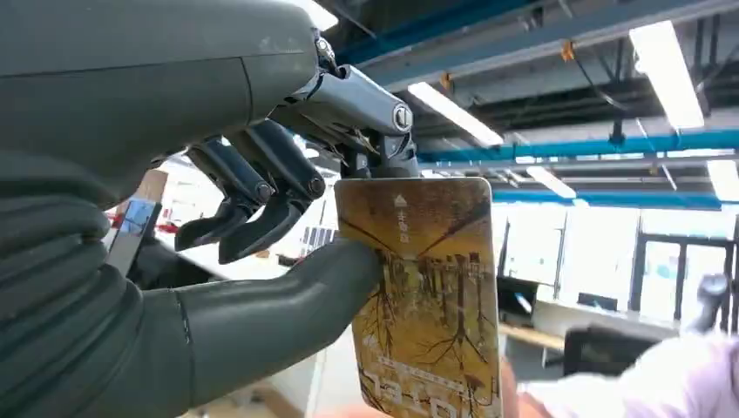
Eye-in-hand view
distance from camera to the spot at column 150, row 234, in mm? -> 1029
